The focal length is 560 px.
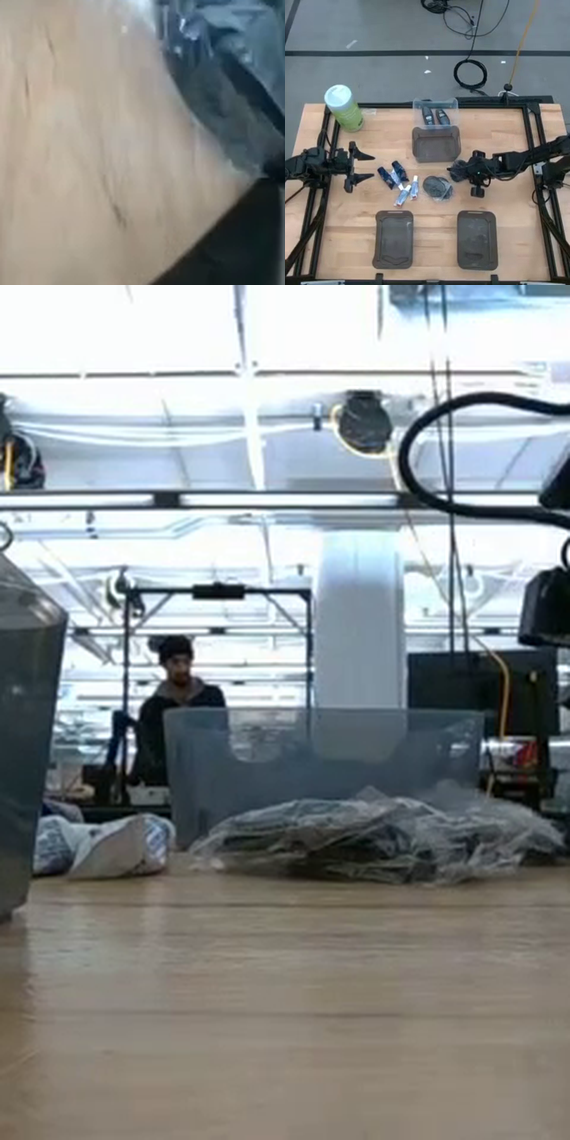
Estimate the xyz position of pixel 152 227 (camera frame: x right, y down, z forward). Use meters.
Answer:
(0.003, 0.016, 0.112)

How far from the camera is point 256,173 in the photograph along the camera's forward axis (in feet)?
0.34

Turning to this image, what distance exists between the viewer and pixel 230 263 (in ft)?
0.23

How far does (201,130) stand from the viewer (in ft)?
0.36

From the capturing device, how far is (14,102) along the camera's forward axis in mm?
118

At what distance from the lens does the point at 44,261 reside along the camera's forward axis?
0.374ft

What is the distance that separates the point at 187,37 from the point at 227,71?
0.033 feet

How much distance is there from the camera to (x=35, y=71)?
4.63 inches

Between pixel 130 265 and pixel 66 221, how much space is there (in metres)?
0.01

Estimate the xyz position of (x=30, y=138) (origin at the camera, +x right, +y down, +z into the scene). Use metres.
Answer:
(-0.021, -0.001, 0.116)

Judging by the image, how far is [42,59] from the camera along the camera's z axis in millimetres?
117

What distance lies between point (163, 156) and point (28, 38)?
3.6cm

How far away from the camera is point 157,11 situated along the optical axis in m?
0.11

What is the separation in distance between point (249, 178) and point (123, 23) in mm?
40

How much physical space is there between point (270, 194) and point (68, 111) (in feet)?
0.15

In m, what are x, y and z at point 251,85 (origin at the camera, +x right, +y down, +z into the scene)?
(0.019, -0.010, 0.097)

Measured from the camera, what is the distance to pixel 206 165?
11.1 centimetres

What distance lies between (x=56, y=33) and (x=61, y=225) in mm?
38
